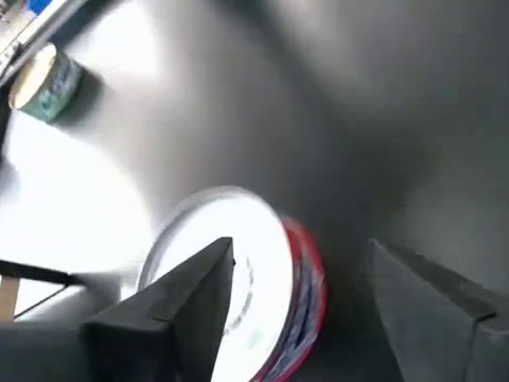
- vertically in the picture, does the lid at <223, 211> go down or up to reach the green albacore tuna can at <49, 79>?
= up
- With the green albacore tuna can at <49, 79> as the goal, is the required motion of the lid at <223, 211> to the left or to the right in the image?
= left
- When the green albacore tuna can at <49, 79> is moved over to the lid at <223, 211>, does it end up farther from the camera or closer to it?
= closer
